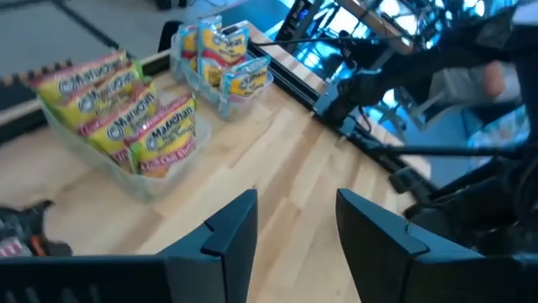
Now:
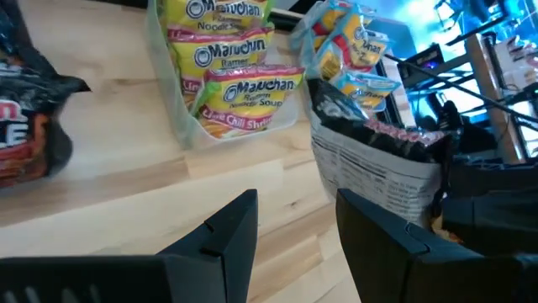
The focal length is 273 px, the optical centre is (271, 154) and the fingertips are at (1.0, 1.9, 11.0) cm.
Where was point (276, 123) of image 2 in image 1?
[199, 141]
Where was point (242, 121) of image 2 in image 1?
[173, 155]
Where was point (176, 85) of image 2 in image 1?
[110, 162]
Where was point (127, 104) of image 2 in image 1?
[84, 199]
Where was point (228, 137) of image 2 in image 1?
[172, 172]
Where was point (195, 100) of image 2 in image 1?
[130, 163]
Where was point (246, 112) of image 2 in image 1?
[172, 147]
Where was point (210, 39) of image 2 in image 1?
[112, 117]
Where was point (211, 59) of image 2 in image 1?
[121, 130]
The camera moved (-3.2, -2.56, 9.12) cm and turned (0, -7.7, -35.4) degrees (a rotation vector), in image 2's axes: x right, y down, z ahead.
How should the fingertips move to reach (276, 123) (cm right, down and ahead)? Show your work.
Same point in image 1: (199, 141)
Lens distortion: small
With the camera's turn undone = (199, 141) rotated by (0, 7.7, 35.4) degrees = (255, 114)
Parallax in x = 255 − 276 = -21 px
Pixels from centre = 255 − 271 = -16 px
Depth = (focal length × move right − pixels from centre × move ahead) ÷ parallax = (273 × (-3.2) − (-16) × 9.12) ÷ (-21) = (-873.6 − (-145.92)) ÷ (-21) = -727.68 ÷ (-21) = 34.7 cm
Right of the camera = (x − centre x) × depth ÷ focal length = (276 − 271) × 34.7 ÷ 273 = 0.6 cm
Down from the camera = (y − centre y) × depth ÷ focal length = (123 − 154) × 34.7 ÷ 273 = -3.9 cm
Offset = (right, down, depth) − fingertips = (0.6, -3.9, 34.7) − (1.0, 1.9, 11.0) = (-0.4, -5.8, 23.7) cm
Between the fingers? no
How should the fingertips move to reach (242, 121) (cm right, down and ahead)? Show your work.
Same point in image 1: (173, 155)
Lens distortion: small, but there's too little parallax to triangulate reliably
Depth by eye ≈ 31.7 cm
Right of the camera = (x − centre x) × depth ÷ focal length = (242 − 271) × 31.7 ÷ 273 = -3.4 cm
Down from the camera = (y − centre y) × depth ÷ focal length = (121 − 154) × 31.7 ÷ 273 = -3.8 cm
Offset = (right, down, depth) − fingertips = (-3.4, -3.8, 31.7) − (1.0, 1.9, 11.0) = (-4.4, -5.7, 20.7) cm
Between the fingers? no
